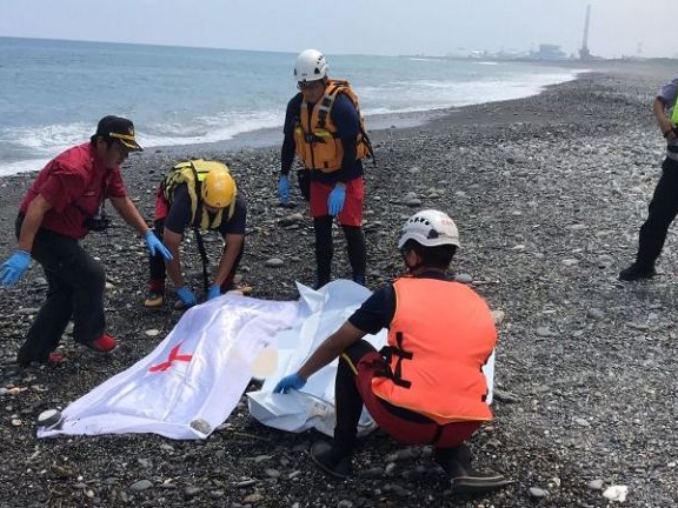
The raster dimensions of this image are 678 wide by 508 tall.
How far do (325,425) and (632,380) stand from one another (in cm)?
211

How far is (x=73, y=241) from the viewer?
4.67 meters

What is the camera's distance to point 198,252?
7402mm

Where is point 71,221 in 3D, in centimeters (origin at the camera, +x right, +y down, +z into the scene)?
(-179, -22, 460)

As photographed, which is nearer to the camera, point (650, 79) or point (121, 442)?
point (121, 442)

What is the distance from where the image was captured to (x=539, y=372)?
4804mm

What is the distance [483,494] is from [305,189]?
11.2 ft

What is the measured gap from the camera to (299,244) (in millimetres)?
7508

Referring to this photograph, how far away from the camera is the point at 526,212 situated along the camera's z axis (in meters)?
8.30

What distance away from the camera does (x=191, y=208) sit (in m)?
5.57

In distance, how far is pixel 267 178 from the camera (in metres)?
10.3

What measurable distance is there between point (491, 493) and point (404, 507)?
0.45 meters

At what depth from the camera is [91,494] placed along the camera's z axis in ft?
11.7

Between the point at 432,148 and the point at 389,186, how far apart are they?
9.60 ft

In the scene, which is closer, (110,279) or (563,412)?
(563,412)

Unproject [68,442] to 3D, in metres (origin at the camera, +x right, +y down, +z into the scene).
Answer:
(-1.55, 1.09, 3.96)

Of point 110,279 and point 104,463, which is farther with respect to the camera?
point 110,279

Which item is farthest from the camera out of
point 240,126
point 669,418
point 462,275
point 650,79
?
point 650,79

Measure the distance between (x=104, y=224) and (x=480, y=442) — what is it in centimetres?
281

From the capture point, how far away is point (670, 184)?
599cm

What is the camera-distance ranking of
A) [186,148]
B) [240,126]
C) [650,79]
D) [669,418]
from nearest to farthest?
[669,418], [186,148], [240,126], [650,79]

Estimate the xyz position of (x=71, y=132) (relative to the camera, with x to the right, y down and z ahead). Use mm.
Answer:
(-8046, -3663, 20721)

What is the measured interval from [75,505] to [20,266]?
1.71 meters
